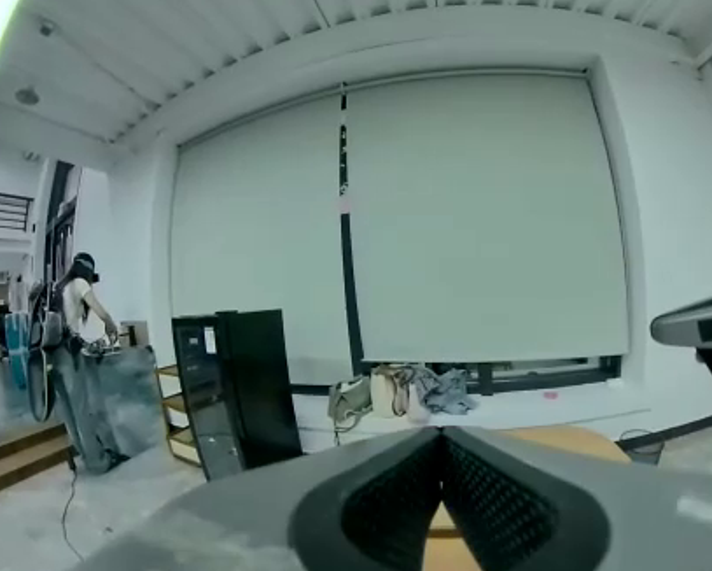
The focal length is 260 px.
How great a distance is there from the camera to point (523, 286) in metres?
1.25

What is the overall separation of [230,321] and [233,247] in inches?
40.67

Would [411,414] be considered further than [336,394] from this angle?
No

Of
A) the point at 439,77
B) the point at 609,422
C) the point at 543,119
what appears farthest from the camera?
the point at 439,77

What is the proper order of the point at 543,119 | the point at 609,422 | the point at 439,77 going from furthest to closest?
1. the point at 439,77
2. the point at 543,119
3. the point at 609,422

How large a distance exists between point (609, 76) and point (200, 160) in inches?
119.18

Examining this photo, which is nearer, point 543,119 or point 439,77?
point 543,119

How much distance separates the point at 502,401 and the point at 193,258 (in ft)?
8.06

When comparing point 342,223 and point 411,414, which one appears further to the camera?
point 342,223

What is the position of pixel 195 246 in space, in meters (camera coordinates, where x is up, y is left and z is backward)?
(0.310, 1.307, -2.088)

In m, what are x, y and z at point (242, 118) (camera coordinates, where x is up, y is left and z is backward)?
(1.274, 0.943, -1.896)

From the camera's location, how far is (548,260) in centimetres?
119.2

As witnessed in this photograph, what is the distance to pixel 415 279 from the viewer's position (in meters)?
1.51

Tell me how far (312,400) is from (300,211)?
4.106 feet

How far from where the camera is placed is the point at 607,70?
0.84 metres

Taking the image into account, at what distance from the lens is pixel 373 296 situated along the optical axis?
5.322 feet

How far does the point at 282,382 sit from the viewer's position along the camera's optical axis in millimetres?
1308

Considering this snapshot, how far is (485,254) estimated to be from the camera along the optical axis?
1.34 m

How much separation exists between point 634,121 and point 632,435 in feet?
5.99

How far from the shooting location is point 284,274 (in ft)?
5.87

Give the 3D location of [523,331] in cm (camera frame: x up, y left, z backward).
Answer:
(-26.8, -92.8, -126.0)

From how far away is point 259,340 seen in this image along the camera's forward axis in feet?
3.98

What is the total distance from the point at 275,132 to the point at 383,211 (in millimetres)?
1047
